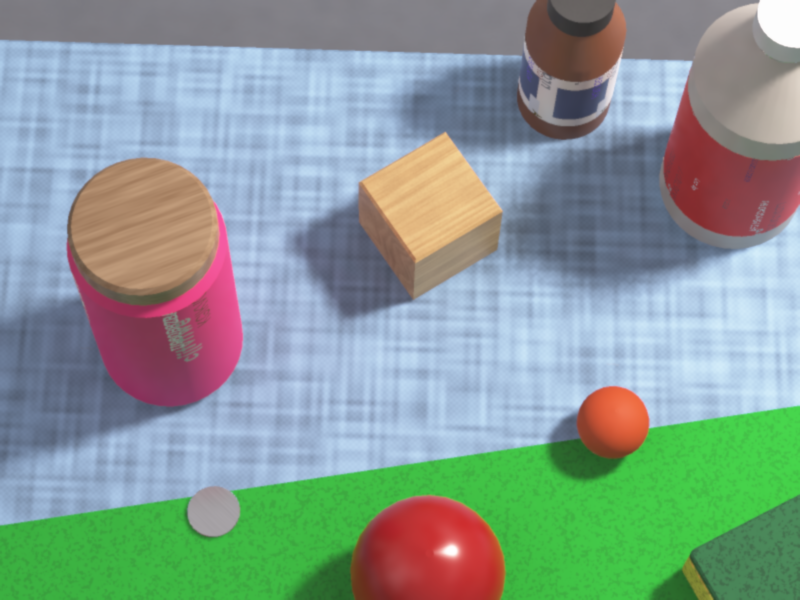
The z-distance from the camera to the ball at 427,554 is 0.864m.
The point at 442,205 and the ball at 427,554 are 0.169m apart.
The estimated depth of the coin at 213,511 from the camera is 0.937m.
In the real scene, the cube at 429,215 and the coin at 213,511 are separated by 0.165m, point to point.
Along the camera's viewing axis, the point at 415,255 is 0.935m out.
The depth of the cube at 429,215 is 0.942m.
